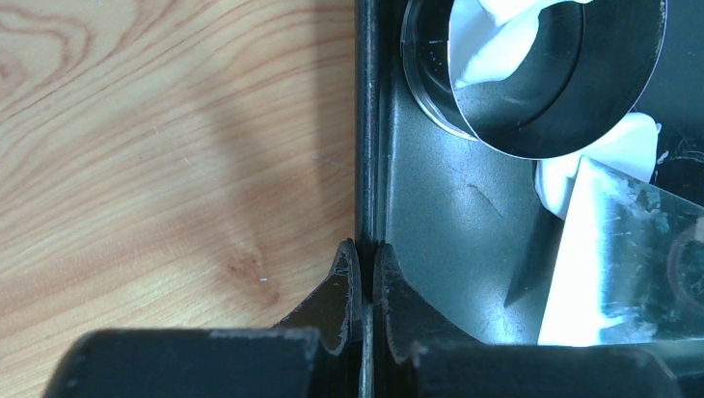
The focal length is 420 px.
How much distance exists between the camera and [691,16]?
0.476 feet

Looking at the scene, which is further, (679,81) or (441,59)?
(679,81)

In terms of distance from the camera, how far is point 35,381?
16.4cm

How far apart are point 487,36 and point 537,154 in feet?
0.144

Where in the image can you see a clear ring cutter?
(622, 74)

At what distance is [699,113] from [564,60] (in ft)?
0.224

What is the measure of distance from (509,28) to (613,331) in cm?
14.0

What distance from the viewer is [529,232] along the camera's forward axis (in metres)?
0.165

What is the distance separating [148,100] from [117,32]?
2.1 cm

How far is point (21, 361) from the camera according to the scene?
0.528 ft

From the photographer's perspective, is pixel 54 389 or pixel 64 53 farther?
pixel 64 53

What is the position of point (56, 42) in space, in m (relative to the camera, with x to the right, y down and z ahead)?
(-0.087, -0.046, 0.127)

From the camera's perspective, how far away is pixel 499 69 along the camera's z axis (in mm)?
132

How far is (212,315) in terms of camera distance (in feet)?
0.543

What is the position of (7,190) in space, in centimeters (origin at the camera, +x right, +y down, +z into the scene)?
(-11.1, -0.3, 13.9)

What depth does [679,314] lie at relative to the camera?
0.580ft

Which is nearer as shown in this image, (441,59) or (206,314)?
(441,59)

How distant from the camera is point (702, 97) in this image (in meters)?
0.156
